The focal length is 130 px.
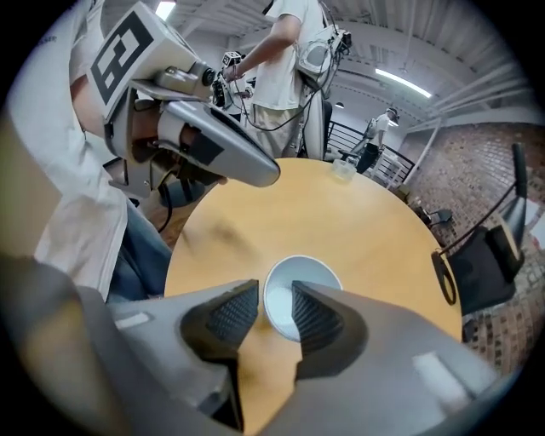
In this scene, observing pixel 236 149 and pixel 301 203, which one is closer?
pixel 236 149

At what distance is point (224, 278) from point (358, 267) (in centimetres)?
25.0

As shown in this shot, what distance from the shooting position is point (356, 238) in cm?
28.0

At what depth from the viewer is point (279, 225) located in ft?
0.885

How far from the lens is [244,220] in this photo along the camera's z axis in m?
0.261

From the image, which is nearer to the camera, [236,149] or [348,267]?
[236,149]

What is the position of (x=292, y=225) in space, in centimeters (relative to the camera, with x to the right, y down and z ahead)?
(4.0, 1.7, 27.6)

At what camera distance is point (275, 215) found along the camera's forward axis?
11.28 inches

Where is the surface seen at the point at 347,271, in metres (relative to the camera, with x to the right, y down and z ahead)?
(0.140, 0.103, 0.216)

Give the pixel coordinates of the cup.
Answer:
(282, 294)

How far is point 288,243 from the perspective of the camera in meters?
0.240

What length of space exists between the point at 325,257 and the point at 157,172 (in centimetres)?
28.4

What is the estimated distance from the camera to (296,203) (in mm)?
334

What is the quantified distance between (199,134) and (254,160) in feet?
0.143

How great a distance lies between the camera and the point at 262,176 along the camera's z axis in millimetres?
109

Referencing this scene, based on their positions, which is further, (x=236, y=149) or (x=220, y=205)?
(x=220, y=205)

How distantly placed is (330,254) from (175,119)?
0.947 ft

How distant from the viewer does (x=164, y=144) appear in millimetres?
74
